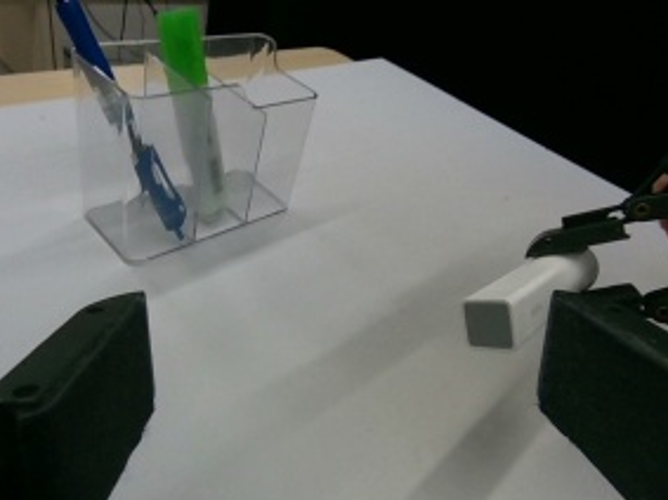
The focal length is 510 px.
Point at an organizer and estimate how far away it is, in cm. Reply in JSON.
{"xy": [208, 140], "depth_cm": 27.0}
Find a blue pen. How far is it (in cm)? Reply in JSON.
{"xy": [154, 182], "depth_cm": 26.5}
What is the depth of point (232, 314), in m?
0.282
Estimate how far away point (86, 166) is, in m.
0.286
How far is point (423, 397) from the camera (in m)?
0.269
